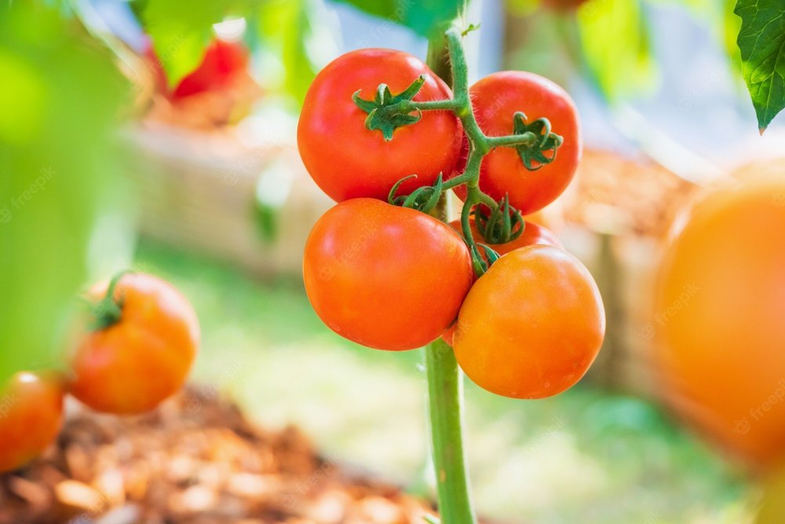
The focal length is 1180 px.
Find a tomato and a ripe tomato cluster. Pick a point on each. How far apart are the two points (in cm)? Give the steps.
Tomato: at (385, 273), depth: about 46.1 cm
Ripe tomato cluster: at (427, 256), depth: about 45.6 cm
Offset across the image: about 1.8 cm
Depth offset = 46.1 - 45.6 = 0.5 cm
Straight-line distance = sqrt(offset across the image^2 + depth offset^2) = sqrt(1.8^2 + 0.5^2) = 1.9 cm
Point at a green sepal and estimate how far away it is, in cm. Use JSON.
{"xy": [389, 108], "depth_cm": 45.6}
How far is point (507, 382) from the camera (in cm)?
46.4
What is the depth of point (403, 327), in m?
0.46
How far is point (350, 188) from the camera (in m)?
0.48
